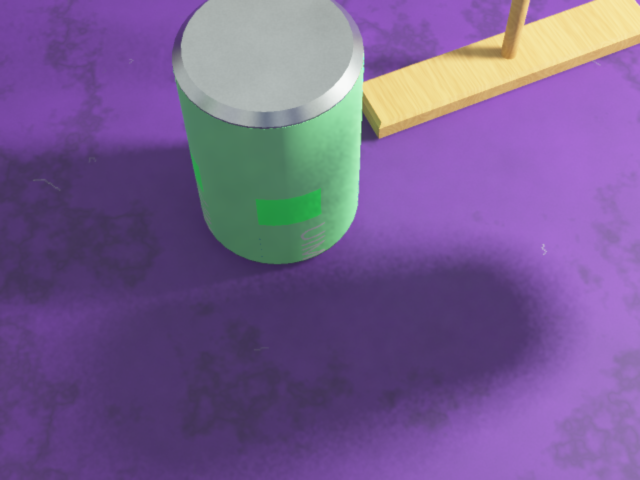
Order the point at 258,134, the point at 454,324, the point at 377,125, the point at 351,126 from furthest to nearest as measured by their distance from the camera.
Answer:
the point at 377,125
the point at 454,324
the point at 351,126
the point at 258,134

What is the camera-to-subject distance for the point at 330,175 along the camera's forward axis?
40.4cm

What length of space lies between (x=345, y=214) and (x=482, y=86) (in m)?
0.107

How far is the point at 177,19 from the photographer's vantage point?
53.3 centimetres

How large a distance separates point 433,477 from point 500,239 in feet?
0.390

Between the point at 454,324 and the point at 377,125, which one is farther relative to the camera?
the point at 377,125

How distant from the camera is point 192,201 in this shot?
18.61 inches

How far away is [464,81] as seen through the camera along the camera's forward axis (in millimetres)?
494

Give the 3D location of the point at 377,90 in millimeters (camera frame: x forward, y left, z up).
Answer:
(491, -29, 74)

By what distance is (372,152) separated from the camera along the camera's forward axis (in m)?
0.486

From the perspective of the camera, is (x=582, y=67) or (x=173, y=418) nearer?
(x=173, y=418)

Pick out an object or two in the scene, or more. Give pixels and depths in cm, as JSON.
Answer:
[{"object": "can", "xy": [273, 122], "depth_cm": 36.2}]

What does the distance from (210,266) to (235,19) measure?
0.121 meters

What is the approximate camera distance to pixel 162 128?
495mm

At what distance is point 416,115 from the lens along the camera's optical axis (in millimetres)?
485

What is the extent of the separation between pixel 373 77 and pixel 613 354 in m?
0.186

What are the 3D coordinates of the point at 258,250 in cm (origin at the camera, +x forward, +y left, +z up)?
(44.0, 2.7, -0.5)

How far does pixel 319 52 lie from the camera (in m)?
0.375
